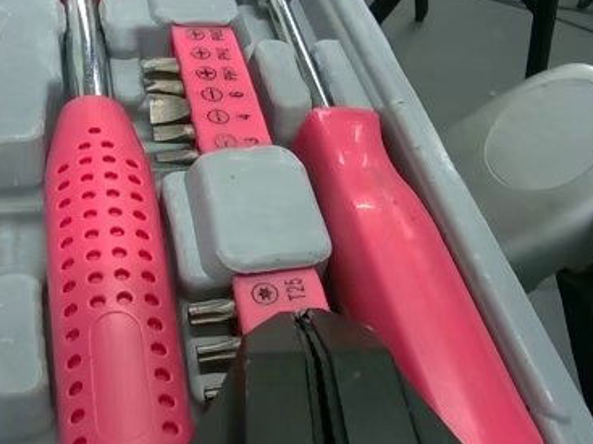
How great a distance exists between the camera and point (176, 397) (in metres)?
0.097

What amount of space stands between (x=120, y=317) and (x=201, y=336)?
1.8 cm

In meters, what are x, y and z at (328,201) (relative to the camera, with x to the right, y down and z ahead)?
(0.006, -0.004, 0.128)

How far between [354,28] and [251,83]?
0.043m

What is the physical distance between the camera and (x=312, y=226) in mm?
118

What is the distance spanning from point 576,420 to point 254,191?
0.068 meters

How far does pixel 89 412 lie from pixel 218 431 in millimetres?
32

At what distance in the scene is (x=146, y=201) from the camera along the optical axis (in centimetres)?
12.0

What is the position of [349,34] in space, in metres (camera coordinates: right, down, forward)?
(0.014, -0.050, 0.176)

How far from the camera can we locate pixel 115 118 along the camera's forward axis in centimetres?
13.3

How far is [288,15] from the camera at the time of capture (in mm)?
176

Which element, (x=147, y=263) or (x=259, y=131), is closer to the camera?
(x=147, y=263)

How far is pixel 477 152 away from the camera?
0.782ft

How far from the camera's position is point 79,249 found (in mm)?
109

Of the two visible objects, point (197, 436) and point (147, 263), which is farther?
point (147, 263)

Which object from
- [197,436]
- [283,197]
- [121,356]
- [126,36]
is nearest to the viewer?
[197,436]

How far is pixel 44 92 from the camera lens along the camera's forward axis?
0.137 m
